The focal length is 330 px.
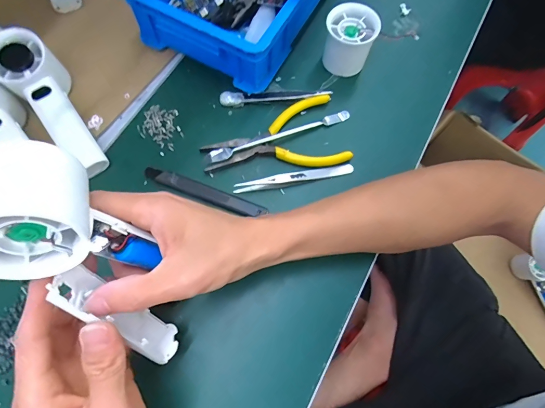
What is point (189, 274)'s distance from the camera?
0.21m

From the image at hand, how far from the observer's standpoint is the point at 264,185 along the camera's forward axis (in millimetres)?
334

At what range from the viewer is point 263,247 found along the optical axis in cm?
24.5

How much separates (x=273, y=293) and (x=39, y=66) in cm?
32.2

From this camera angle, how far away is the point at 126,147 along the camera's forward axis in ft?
1.15

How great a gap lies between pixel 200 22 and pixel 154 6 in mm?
50

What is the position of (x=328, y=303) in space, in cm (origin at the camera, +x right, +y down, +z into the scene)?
(5.2, 9.2, 30.1)

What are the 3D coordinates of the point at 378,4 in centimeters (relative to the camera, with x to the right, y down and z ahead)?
(13.8, -26.0, 42.7)

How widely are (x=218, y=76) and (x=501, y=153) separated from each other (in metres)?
0.84

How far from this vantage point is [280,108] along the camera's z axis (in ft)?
1.21

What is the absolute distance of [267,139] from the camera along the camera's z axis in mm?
345

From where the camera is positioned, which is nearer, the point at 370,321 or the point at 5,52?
the point at 5,52

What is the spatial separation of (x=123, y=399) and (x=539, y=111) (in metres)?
1.13

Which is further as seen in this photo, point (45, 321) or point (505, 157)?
point (505, 157)

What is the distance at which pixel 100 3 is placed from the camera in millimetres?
453

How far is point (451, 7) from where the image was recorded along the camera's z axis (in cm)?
43.7

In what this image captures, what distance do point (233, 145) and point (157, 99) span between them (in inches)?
4.23

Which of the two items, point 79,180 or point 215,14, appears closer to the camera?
point 79,180

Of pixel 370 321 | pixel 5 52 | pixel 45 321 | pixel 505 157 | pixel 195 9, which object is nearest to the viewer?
pixel 45 321

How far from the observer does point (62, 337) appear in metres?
0.23

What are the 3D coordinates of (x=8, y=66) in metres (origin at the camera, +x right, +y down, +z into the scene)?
(-0.257, -0.134, 0.320)

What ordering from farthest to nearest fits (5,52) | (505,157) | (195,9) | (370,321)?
(505,157) > (370,321) > (195,9) > (5,52)

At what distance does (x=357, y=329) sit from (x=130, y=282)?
57.1 centimetres
